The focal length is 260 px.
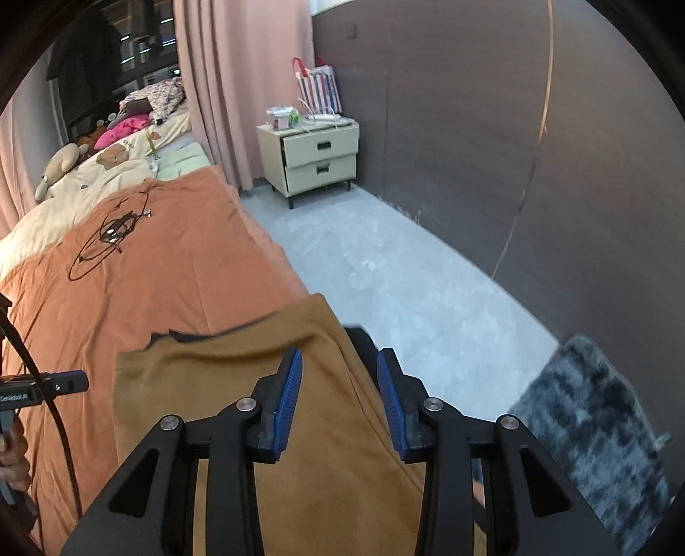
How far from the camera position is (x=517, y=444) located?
0.186 ft

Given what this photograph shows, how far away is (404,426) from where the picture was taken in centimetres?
7.2

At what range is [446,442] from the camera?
61 mm

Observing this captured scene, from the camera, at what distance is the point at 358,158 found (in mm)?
1396

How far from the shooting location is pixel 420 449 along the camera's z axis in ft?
0.21

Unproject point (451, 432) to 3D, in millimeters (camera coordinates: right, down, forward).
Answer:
(31, 40, 65)

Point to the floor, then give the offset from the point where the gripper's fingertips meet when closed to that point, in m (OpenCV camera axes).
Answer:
[385,274], offset (0.168, -0.092, 0.923)

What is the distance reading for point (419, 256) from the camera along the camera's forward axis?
1120 mm

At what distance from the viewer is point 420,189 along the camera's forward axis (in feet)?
3.80

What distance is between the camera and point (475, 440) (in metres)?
0.06
